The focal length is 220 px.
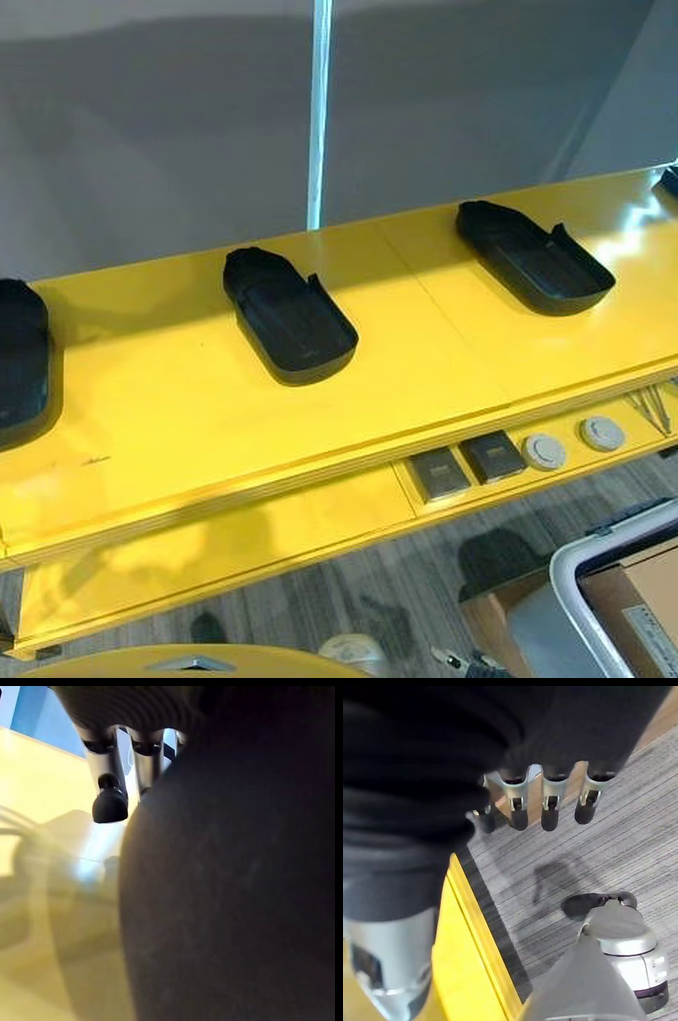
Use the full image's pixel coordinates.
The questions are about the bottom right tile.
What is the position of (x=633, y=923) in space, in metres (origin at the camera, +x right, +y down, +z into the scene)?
(0.169, 0.095, 0.297)

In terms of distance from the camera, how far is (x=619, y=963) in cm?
24.9

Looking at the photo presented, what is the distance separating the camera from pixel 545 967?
0.618 metres

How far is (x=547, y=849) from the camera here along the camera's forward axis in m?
0.649

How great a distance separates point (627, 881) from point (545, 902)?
22.8 centimetres

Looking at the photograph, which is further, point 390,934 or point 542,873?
point 542,873

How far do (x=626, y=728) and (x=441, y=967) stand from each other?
1.758 ft

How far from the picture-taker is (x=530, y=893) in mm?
653

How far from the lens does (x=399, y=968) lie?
69mm

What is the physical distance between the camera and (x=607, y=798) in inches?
23.99

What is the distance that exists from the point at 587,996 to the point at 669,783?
61.7 cm

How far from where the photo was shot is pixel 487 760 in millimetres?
66

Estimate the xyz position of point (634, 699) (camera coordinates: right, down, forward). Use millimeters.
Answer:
(39, -49, 72)

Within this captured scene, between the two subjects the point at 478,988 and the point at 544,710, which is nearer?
the point at 544,710

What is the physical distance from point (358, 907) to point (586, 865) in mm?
606

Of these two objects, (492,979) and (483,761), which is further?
(492,979)

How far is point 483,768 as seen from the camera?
0.219ft
